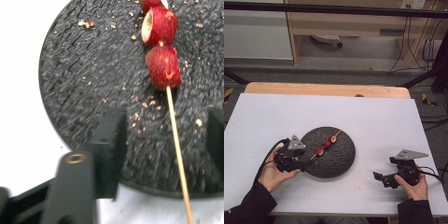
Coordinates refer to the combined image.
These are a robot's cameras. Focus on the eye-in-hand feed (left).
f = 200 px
- Depth reading at the wooden skewer @ (x=177, y=149)? (Unit: cm) Digits only.
= 12
- Let me know the depth of the surface at (x=32, y=95). (Unit: cm) Digits only.
= 17
- Estimate the distance between the camera and the surface at (x=59, y=153). (Unit: cm) Digits only.
= 15
- How far does the surface at (x=46, y=22) lie from the point of view of this shot? (Unit: cm) Digits only.
= 21
- In this picture, how far from the camera is the surface at (x=149, y=185)? (Unit: cm) Digits only.
= 11
- So how far is the surface at (x=32, y=95) from the wooden skewer @ (x=177, y=149)? (Unit: cm) Digits only.
= 12
- How far into the scene is the surface at (x=24, y=165), counting from the camera? (Unit: cm) Digits only.
= 15
